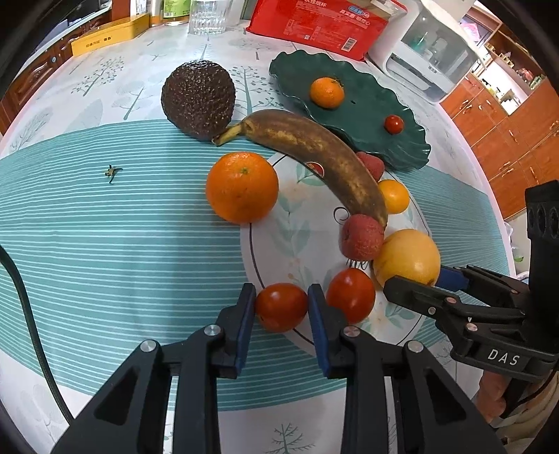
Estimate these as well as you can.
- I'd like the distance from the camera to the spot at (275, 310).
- 10.8 cm
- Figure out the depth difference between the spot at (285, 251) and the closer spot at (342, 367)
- 8.1 cm
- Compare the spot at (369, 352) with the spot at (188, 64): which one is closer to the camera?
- the spot at (369, 352)
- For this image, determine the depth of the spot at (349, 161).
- 15.1 cm
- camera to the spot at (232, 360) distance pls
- 6.8 cm
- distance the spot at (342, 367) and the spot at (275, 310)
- 5.0 cm
